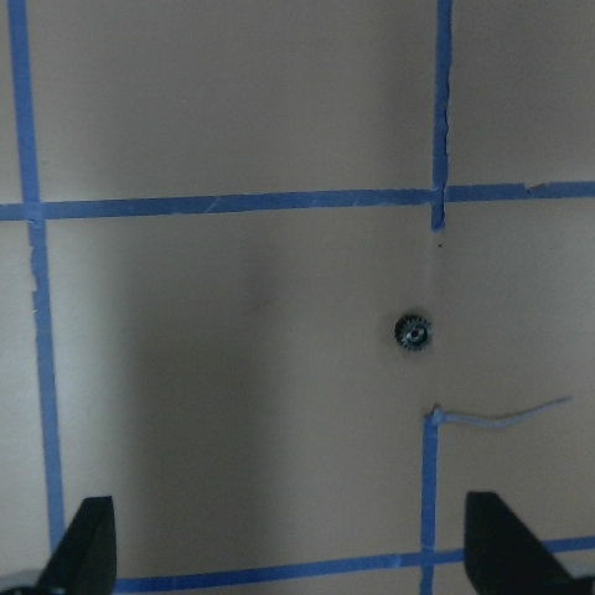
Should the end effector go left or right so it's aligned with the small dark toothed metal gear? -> I'm going with right.
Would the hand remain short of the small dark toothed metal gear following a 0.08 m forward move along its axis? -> yes
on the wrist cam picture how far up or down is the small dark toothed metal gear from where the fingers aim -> Estimate: 0.016 m up.
